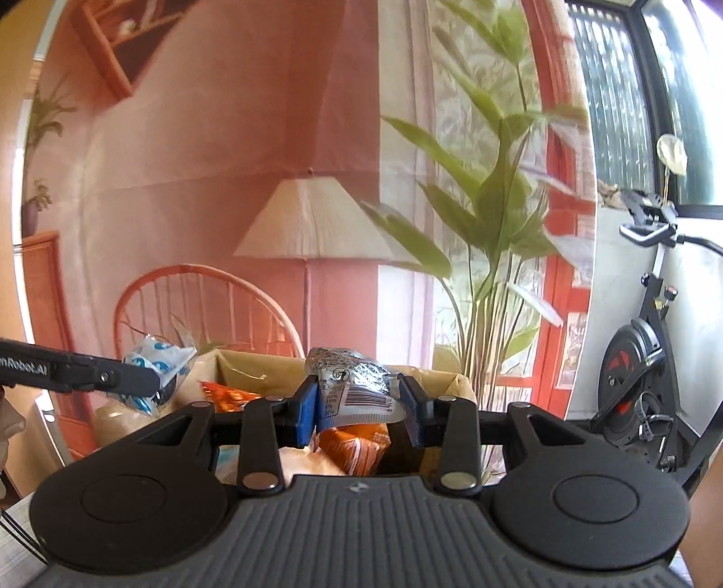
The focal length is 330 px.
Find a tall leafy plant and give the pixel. <493, 217>
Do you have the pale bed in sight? No.
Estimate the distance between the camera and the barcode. 12.8 cm.
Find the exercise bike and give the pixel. <642, 353>
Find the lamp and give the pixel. <312, 226>
